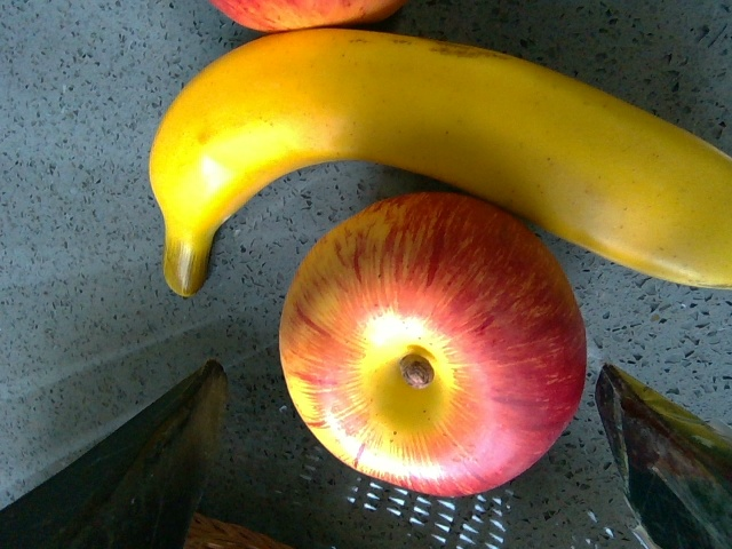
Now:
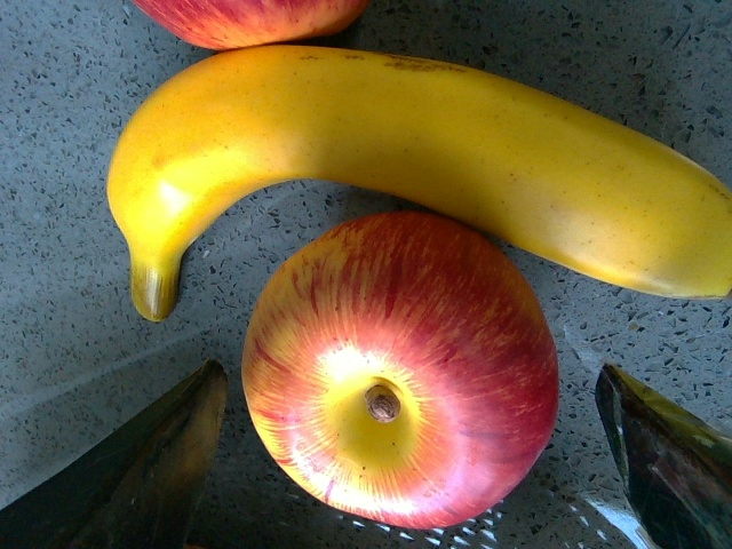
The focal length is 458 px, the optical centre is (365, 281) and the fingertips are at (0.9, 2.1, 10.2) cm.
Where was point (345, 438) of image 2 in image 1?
[378, 404]
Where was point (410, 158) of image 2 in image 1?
[450, 140]
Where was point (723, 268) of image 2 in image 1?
out of view
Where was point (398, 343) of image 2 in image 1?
[438, 310]
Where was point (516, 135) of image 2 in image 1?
[555, 121]
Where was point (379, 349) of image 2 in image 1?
[418, 316]
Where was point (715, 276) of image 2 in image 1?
out of view
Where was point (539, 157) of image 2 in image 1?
[576, 143]
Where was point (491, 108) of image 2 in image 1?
[532, 94]
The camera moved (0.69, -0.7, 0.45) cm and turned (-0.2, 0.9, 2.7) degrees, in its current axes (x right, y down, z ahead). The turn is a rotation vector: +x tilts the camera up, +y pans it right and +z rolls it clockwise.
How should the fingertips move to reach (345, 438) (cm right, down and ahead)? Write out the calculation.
Match in image 1: (378, 404)
Lens distortion: small
Corrected for the turn = (378, 404) rotated by (0.2, -0.9, -2.7) degrees = (377, 402)
Shift in y = 402 - 438 = -36 px
Pixels from centre = 402 - 281 = 121 px
Depth = (focal length * move down - pixels from centre * move ahead) / shift = (458 * (-0.7) - 121 * 0.45) / (-36) = (-320.6 - 54.45) / (-36) = -375.05 / (-36) = 10.4 cm
Right of the camera = (x - centre x) * depth / focal length = (345 - 365) * 10.4 / 458 = -0.5 cm
Down from the camera = (y - centre y) * depth / focal length = (438 - 281) * 10.4 / 458 = 3.6 cm
From the fingertips = (right, down, depth) - fingertips = (-0.5, 3.6, 10.4) - (0.9, 2.1, 10.2) = (-1.4, 1.5, 0.2) cm
Is that point where the fingertips would close? maybe
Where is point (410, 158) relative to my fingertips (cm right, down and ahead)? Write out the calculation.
Match in image 1: (450, 140)
Lens distortion: small
Corrected for the turn = (450, 140) rotated by (0.2, -0.9, -2.7) degrees = (436, 135)
Shift in x = 436 - 410 = 26 px
Pixels from centre = 436 - 365 = 71 px
Depth = (focal length * move right - pixels from centre * move ahead) / shift = (458 * 0.69 - 71 * 0.45) / 26 = (316.02 - 31.95) / 26 = 284.07 / 26 = 10.9 cm
Right of the camera = (x - centre x) * depth / focal length = (410 - 365) * 10.9 / 458 = 1.1 cm
Down from the camera = (y - centre y) * depth / focal length = (158 - 281) * 10.9 / 458 = -2.9 cm
From the fingertips = (right, down, depth) - fingertips = (1.1, -2.9, 10.9) - (0.9, 2.1, 10.2) = (0.2, -5.0, 0.7) cm
Is that point where the fingertips would close? no
